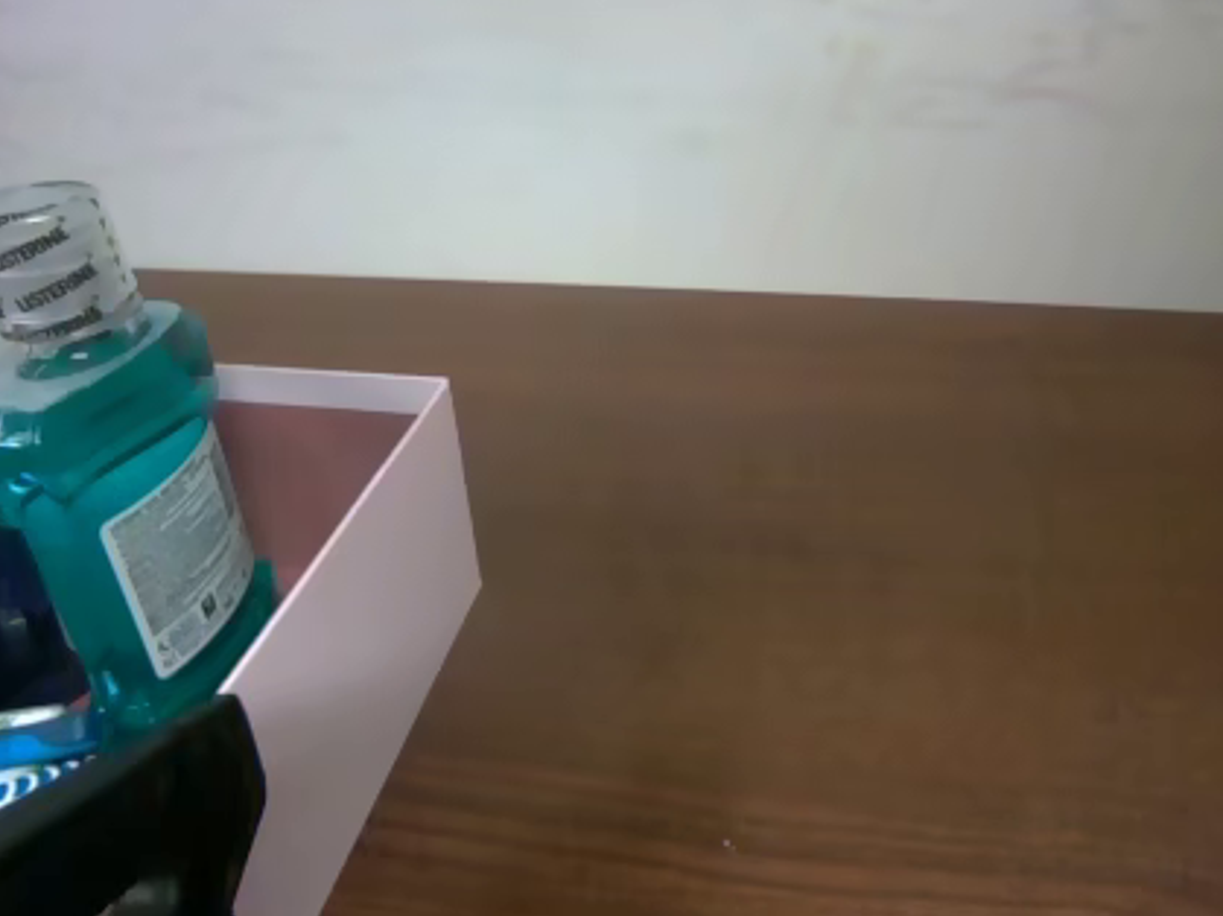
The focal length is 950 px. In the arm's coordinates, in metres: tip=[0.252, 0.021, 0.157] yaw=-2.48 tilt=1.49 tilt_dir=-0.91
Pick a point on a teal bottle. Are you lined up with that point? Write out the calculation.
Teal bottle: pixel (89, 433)
Going straight down, the gripper lands: below the image
Gap right in the image ≈ -0.158 m
Gap up in the image ≈ 0.138 m
Image right, in the arm's axes = (cos(yaw), sin(yaw)) = (cos(-2.48), sin(-2.48)) = (-0.789, -0.614)
Image up, in the arm's axes = (-sin(yaw), cos(yaw)) = (0.614, -0.789)
Move = gap right × image right + gap up × image up = -0.158 × (-0.789, -0.614) + 0.138 × (0.614, -0.789) = (0.209, -0.012) m
New position = tip + move = (0.252, 0.021) + (0.209, -0.012) = (0.461, 0.009) m
Length of the move = √(0.209² + (-0.012)²) = 0.209 m
Lined up (within 0.02 m)? 0.209 ≥ 0.02, so no
